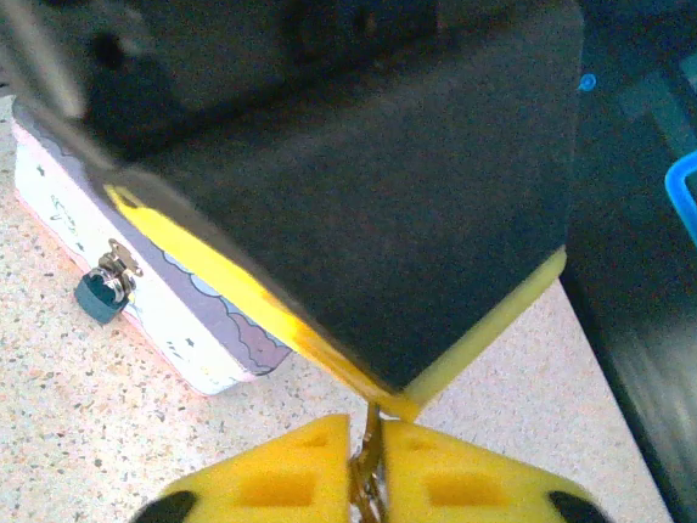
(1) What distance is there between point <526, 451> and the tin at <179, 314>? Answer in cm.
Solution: 34 cm
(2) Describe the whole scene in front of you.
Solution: A white box with a purple lid and a padlock on its front sits on a pale speckled surface. Yellow gripper fingers at the bottom hold a small metallic object, and a large dark piece blocks much of the upper view. Something dark with bright blue details is along the right side.
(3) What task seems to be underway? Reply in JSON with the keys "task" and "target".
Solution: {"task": "possibly unlocking a box with a small metallic object held in the gripper", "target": "padlock"}
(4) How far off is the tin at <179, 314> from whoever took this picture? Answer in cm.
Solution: 23 cm
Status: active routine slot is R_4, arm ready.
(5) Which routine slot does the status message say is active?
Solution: R_4
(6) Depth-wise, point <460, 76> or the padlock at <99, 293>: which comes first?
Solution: point <460, 76>
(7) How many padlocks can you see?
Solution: Just one
